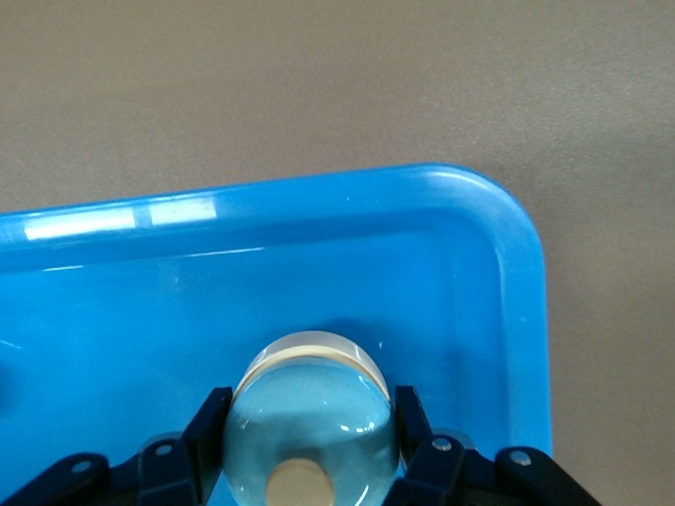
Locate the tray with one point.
<315, 212>
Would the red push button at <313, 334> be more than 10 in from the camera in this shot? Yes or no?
Not in the image
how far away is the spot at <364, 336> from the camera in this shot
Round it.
7 in
